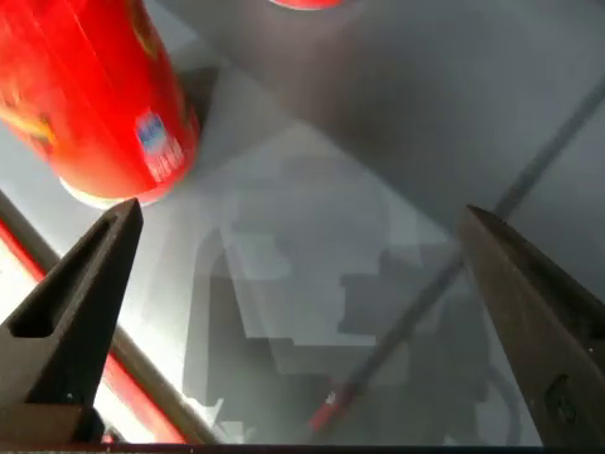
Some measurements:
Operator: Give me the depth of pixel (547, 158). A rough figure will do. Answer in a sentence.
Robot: From where the picture was taken, pixel (547, 158) is about 0.21 meters away.
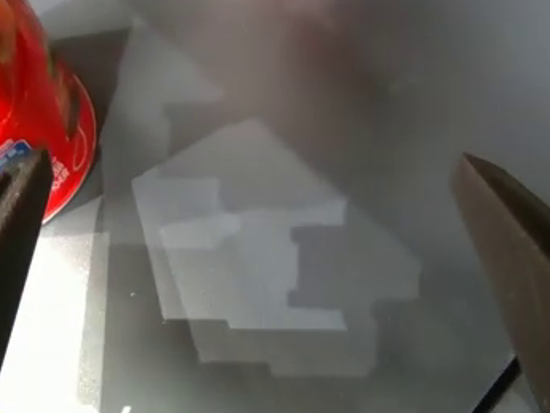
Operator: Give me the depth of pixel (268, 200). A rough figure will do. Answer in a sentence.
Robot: From where the picture was taken, pixel (268, 200) is about 0.17 meters away.
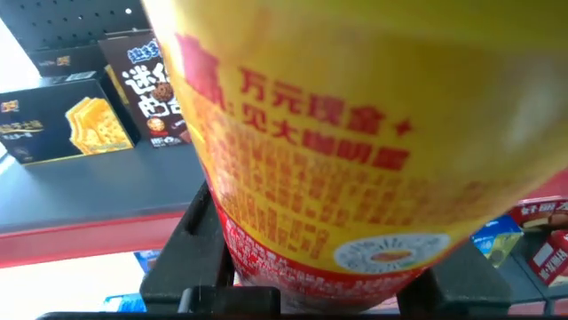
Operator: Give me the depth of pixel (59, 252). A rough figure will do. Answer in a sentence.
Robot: From where the picture was taken, pixel (59, 252) is about 0.32 meters away.
